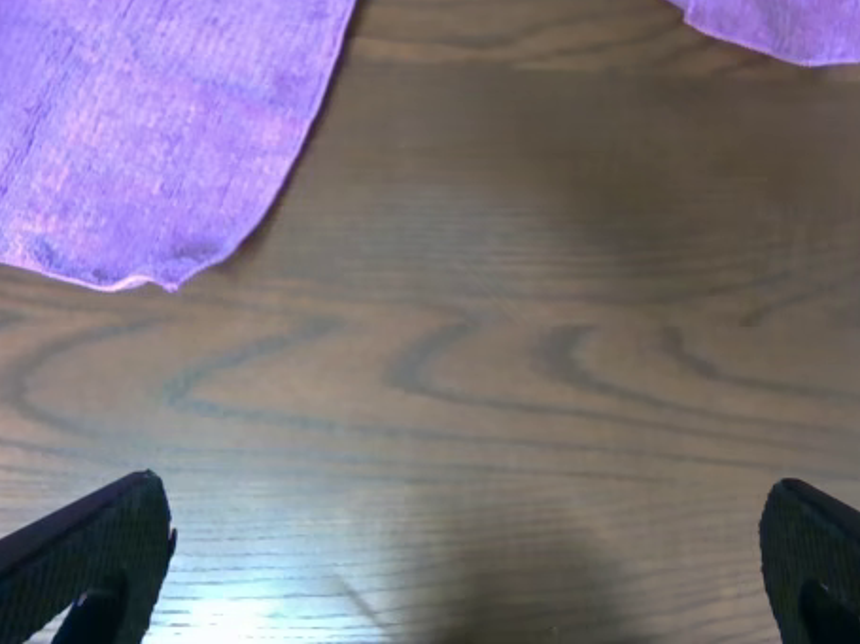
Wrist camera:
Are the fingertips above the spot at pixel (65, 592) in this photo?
Yes.

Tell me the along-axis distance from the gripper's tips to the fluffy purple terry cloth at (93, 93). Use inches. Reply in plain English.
Along where the gripper points, the separation between its tips and the fluffy purple terry cloth at (93, 93) is 13.7 in.

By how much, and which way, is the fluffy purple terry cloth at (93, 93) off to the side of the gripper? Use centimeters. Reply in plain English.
With respect to the gripper tips, the lateral displacement of the fluffy purple terry cloth at (93, 93) is 24.4 cm left.

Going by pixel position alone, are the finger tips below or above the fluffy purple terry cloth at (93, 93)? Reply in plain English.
In the picture, the finger tips are below the fluffy purple terry cloth at (93, 93).

